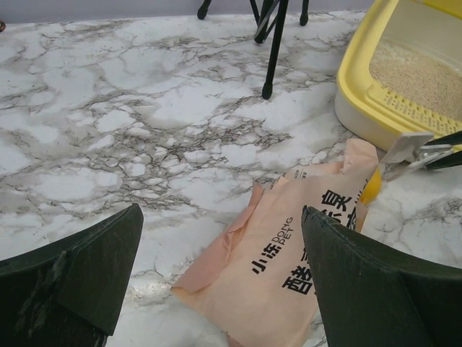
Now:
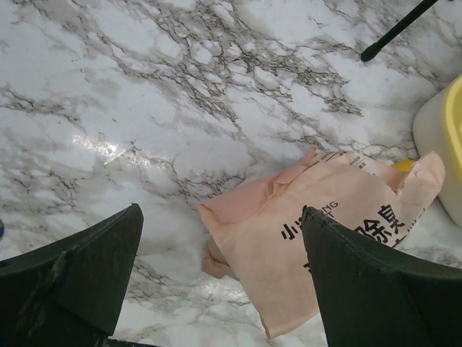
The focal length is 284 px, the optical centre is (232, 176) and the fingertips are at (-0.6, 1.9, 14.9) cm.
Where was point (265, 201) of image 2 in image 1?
[227, 252]
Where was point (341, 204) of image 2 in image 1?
[295, 216]
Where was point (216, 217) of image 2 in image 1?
[188, 291]
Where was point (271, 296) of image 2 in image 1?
[261, 329]
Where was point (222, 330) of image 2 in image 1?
out of view
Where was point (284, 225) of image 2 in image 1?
[253, 262]
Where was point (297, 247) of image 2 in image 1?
[272, 273]
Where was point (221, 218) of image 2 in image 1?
[191, 289]
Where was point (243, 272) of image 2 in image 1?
[230, 324]
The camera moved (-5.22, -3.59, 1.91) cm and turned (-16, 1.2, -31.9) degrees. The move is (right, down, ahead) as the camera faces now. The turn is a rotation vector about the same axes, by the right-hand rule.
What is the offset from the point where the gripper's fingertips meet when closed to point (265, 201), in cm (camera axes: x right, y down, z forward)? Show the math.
In image 1: (227, 252)
Lens distortion: small
Without the rotation = (227, 252) rotated by (16, -1.2, 31.9) degrees = (205, 160)
Disparity in x = 205 - 265 = -60 px
Pixels from centre = 205 - 232 = -27 px
Depth = (focal length * move right - pixels from centre * move ahead) / disparity = (284 * (-5.22) - (-27) * 1.91) / (-60) = (-1482.48 - (-51.57)) / (-60) = -1430.91 / (-60) = 23.8 cm
Right of the camera = (x - centre x) * depth / focal length = (265 - 232) * 23.8 / 284 = 2.8 cm
Down from the camera = (y - centre y) * depth / focal length = (201 - 176) * 23.8 / 284 = 2.1 cm
From the fingertips = (right, down, depth) - fingertips = (2.8, 2.1, 23.8) - (-0.6, 1.9, 14.9) = (3.4, 0.2, 8.9) cm
Would closing now pinch that exact spot? no
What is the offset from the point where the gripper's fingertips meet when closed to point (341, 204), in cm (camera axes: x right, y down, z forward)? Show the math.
In image 1: (295, 216)
Lens distortion: small
Without the rotation = (295, 216) rotated by (16, -1.2, 31.9) degrees = (279, 165)
Disparity in x = 279 - 341 = -62 px
Pixels from centre = 279 - 232 = 47 px
Depth = (focal length * move right - pixels from centre * move ahead) / disparity = (284 * (-5.22) - 47 * 1.91) / (-62) = (-1482.48 - 89.77) / (-62) = -1572.25 / (-62) = 25.4 cm
Right of the camera = (x - centre x) * depth / focal length = (341 - 232) * 25.4 / 284 = 9.7 cm
Down from the camera = (y - centre y) * depth / focal length = (204 - 176) * 25.4 / 284 = 2.5 cm
From the fingertips = (right, down, depth) - fingertips = (9.7, 2.5, 25.4) - (-0.6, 1.9, 14.9) = (10.3, 0.6, 10.5) cm
Would closing now pinch that exact spot? no
